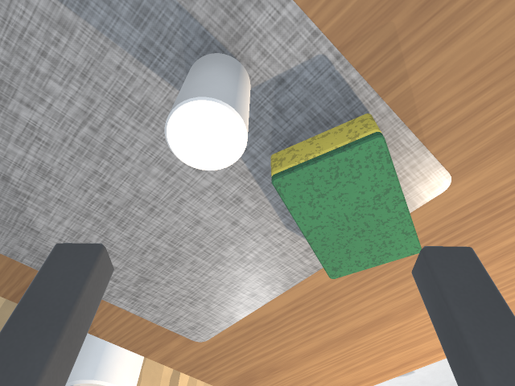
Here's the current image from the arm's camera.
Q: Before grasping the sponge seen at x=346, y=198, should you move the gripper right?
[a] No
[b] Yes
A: b
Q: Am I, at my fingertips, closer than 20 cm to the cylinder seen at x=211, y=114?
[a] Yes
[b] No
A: a
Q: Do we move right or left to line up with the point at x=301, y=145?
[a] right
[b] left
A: a
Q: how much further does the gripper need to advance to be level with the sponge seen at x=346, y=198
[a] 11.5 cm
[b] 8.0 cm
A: a
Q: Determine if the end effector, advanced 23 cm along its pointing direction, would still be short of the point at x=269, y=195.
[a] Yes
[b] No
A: b
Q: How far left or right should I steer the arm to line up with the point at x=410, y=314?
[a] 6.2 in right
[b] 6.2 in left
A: a
